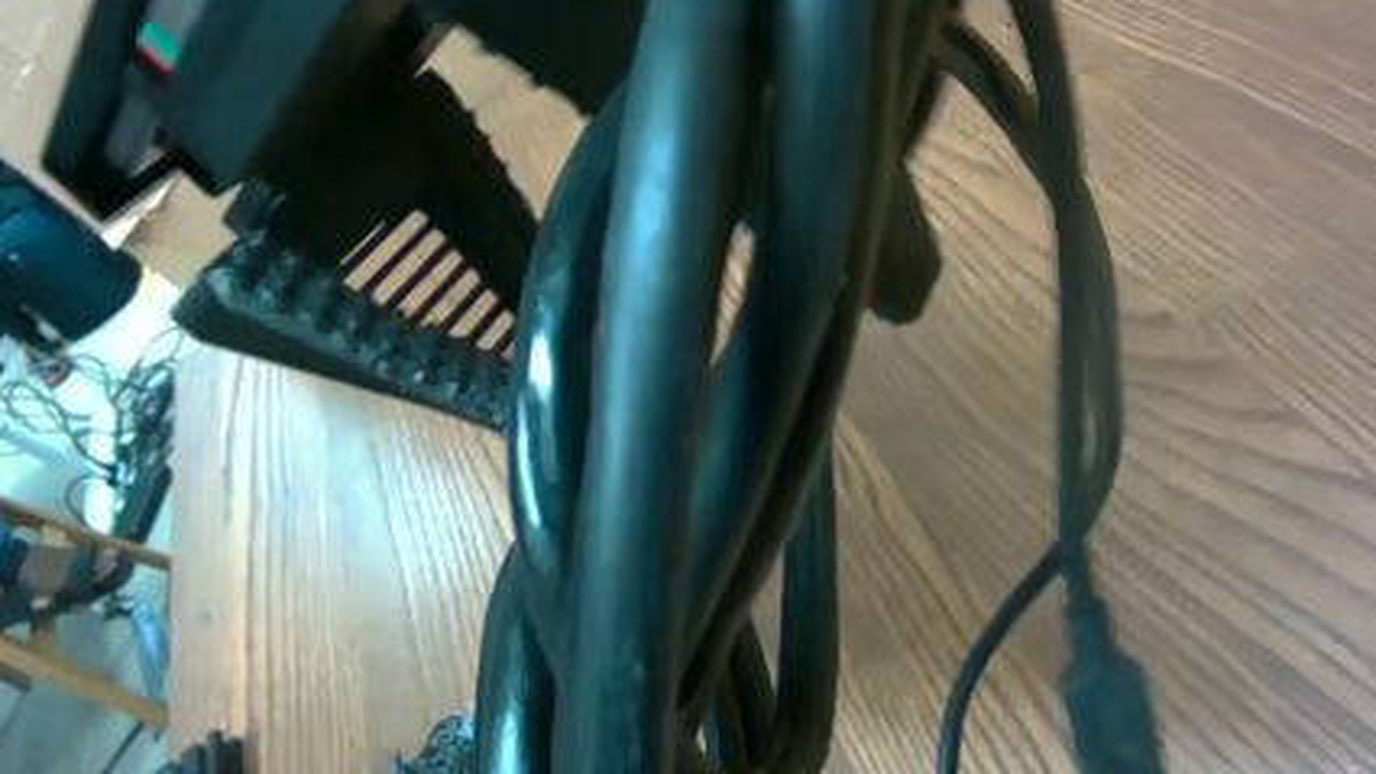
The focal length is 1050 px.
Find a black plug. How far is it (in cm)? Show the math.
Pixel: (1118, 749)
Edge pixels: (1067, 707), (1146, 689)
Size in pixels = √((1146 − 1067)² + (707 − 689)²) = 81 px
Physical size ≈ 2.5 cm
Distance = focal length × physical size ÷ size in pixels = 1050 × 2.5 ÷ 81 = 32.4 cm
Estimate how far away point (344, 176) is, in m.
0.182
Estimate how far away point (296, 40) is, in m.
0.120
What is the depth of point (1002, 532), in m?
0.394
